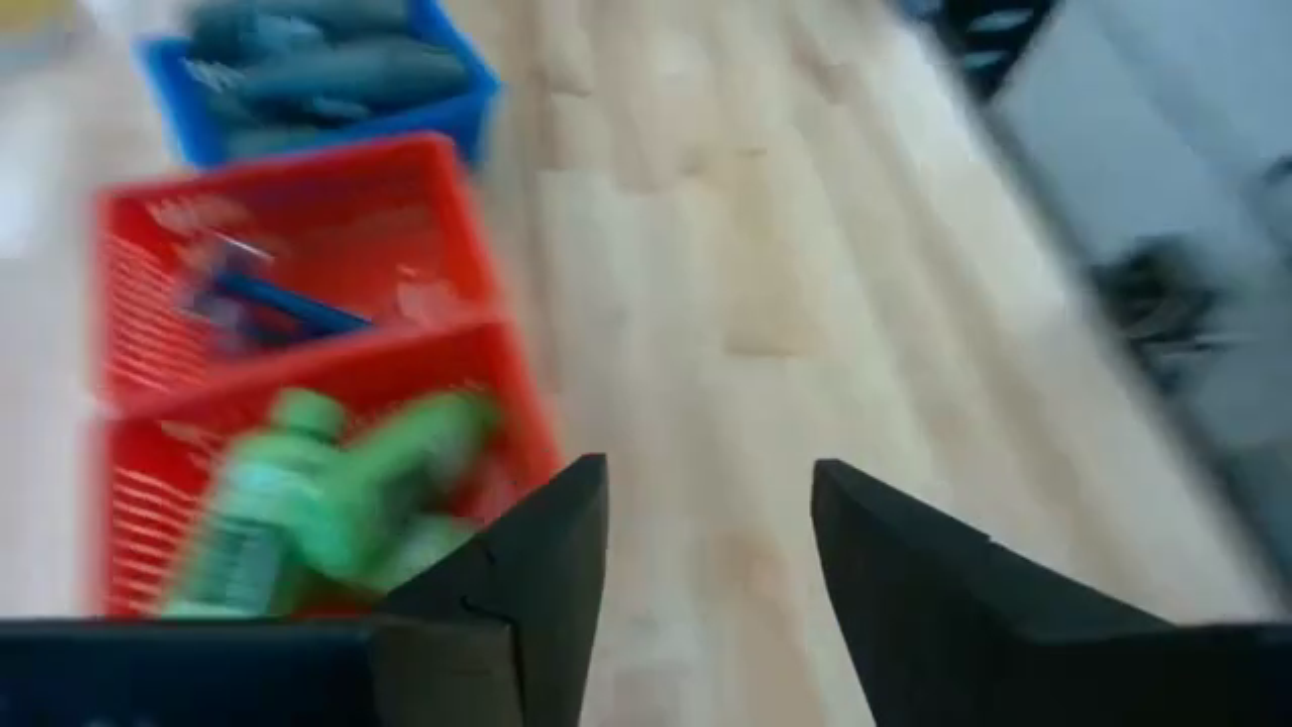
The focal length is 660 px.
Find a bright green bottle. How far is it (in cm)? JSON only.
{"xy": [406, 463], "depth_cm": 26.1}
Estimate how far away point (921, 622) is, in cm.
7.2
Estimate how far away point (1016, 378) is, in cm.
35.9
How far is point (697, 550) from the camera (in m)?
0.303
